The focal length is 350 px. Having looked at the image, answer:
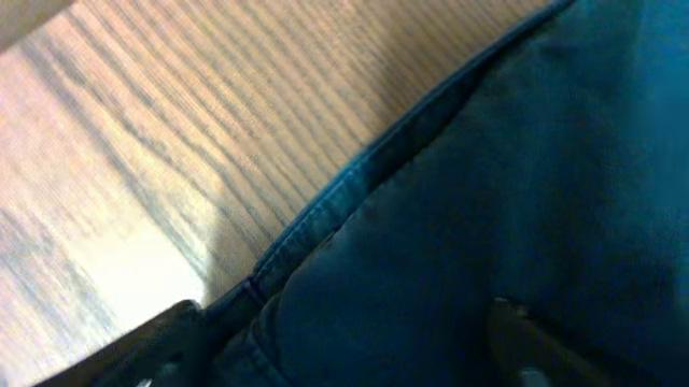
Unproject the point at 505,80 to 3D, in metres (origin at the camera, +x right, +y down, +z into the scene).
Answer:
(0.050, -0.036, 0.110)

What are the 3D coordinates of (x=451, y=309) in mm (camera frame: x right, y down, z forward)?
(30, 34, 102)

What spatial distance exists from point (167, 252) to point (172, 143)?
3.8 cm

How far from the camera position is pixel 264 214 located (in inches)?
4.68

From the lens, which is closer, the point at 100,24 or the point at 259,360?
the point at 259,360

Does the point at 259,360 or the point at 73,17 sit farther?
the point at 73,17

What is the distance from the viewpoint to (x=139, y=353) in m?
0.067

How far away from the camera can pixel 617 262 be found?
0.107m

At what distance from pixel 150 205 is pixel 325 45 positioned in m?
0.084

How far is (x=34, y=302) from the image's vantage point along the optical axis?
113 millimetres

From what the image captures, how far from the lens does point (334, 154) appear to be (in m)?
0.122

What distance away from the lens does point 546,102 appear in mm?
111

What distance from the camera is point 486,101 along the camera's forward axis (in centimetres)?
10.9

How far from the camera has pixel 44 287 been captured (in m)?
0.114

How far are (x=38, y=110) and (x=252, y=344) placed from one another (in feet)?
0.372

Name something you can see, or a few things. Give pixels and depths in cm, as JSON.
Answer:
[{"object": "denim", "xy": [517, 194], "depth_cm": 10.7}]

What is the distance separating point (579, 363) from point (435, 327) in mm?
43
